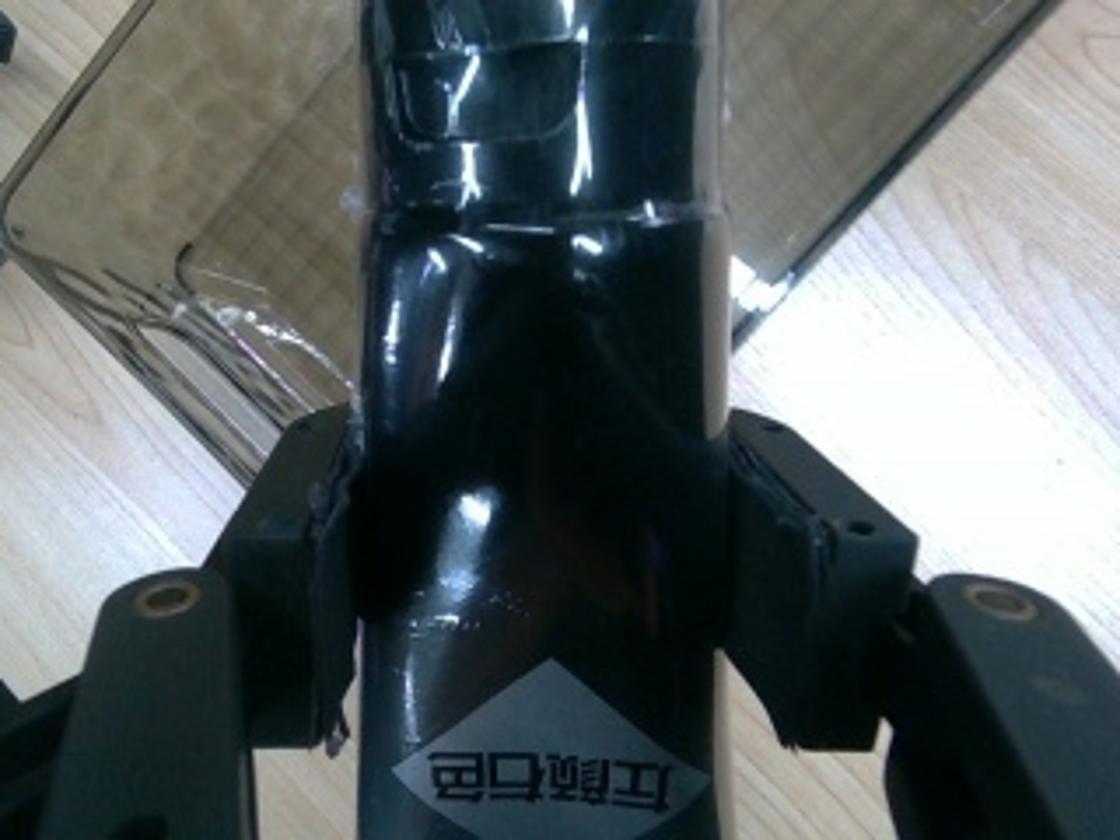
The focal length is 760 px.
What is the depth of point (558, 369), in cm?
7.5
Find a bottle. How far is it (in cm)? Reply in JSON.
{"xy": [537, 572], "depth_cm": 7.7}
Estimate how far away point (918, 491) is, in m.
0.21
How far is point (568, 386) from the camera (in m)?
0.07
